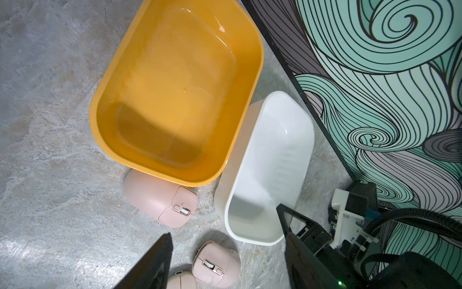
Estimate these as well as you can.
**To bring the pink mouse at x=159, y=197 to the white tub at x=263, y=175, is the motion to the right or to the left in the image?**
right

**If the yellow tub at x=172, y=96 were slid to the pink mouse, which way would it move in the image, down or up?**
down

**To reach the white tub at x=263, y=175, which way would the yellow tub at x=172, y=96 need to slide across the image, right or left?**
right

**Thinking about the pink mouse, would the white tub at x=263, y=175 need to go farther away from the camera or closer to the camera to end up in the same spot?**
closer

